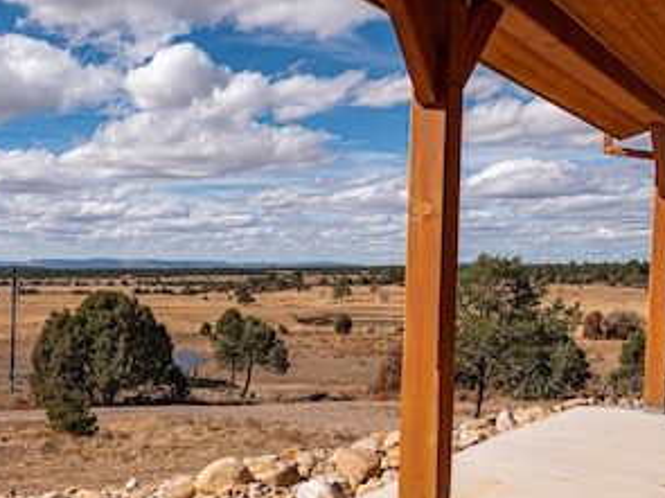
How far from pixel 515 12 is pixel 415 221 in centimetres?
171

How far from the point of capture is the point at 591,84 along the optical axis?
7.29 m

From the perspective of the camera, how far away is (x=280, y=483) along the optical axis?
6.56 meters

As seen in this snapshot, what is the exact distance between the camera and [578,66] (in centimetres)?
660

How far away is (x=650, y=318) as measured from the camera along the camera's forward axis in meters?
9.59

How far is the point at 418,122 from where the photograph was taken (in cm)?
440

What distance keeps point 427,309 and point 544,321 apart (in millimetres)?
18545

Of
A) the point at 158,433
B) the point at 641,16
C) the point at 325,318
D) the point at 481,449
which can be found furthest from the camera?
the point at 325,318

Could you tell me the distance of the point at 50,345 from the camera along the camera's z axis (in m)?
26.1

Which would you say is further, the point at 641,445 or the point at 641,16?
the point at 641,445

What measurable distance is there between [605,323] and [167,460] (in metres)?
39.6

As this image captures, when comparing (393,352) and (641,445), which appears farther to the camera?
(393,352)

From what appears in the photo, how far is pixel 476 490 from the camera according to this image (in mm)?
5876

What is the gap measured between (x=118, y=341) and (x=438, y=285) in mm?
23972

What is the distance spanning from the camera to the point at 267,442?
16685mm

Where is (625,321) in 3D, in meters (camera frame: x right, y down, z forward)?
(16.85, 4.43, 48.67)

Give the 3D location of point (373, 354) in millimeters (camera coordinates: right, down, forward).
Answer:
(2065, 5937, 42844)

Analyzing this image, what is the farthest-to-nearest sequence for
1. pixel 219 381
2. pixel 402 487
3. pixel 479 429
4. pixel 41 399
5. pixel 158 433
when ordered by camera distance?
pixel 219 381 > pixel 41 399 > pixel 158 433 > pixel 479 429 > pixel 402 487

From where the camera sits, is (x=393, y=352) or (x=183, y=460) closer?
(x=183, y=460)

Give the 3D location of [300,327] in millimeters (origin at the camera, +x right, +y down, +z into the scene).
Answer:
(-2606, 6160, 58831)

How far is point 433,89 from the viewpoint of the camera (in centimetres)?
432

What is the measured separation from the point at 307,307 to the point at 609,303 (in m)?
27.4

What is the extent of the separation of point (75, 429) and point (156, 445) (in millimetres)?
2501
